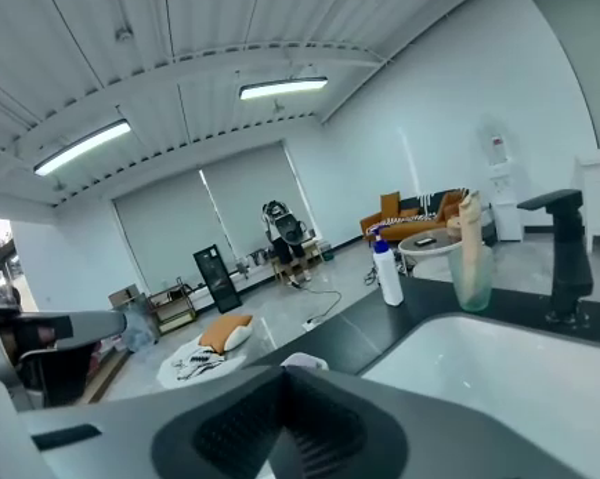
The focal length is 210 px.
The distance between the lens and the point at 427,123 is 235.1 cm.
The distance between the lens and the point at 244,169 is 366.5 cm.
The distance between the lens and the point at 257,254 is 352.3 cm.
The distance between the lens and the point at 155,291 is 301.6 cm.
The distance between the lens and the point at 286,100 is 306.9 cm.
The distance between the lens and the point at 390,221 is 310.2 cm.
